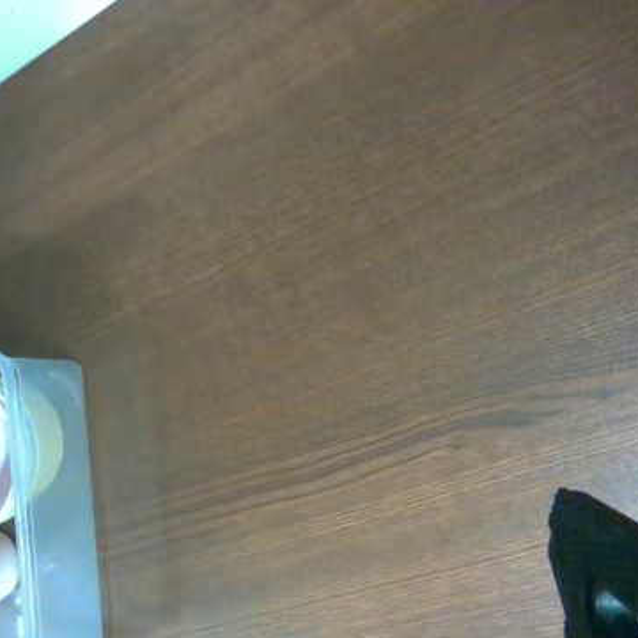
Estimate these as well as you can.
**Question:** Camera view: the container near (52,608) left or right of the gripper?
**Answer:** left

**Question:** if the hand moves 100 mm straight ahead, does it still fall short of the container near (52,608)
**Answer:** Yes

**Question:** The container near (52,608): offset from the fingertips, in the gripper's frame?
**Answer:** 140 mm left / 289 mm down / 212 mm forward

